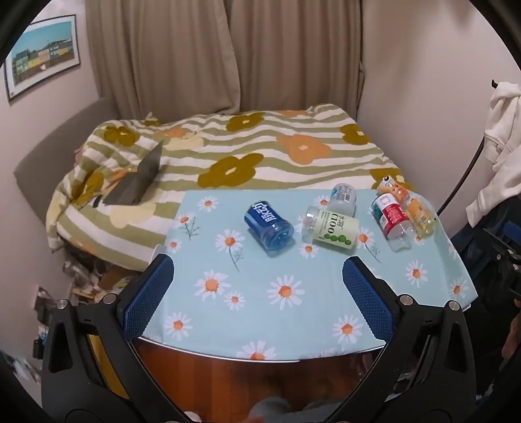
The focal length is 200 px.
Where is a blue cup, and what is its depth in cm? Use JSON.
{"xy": [269, 225], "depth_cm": 35.9}
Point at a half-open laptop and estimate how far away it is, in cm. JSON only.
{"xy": [137, 182], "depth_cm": 71.3}
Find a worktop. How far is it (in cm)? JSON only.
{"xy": [260, 312], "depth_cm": 29.7}
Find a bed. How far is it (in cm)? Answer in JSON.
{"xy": [228, 153], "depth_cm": 101.5}
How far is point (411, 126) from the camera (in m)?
0.80
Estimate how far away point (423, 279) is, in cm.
29.4
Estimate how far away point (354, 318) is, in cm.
27.1
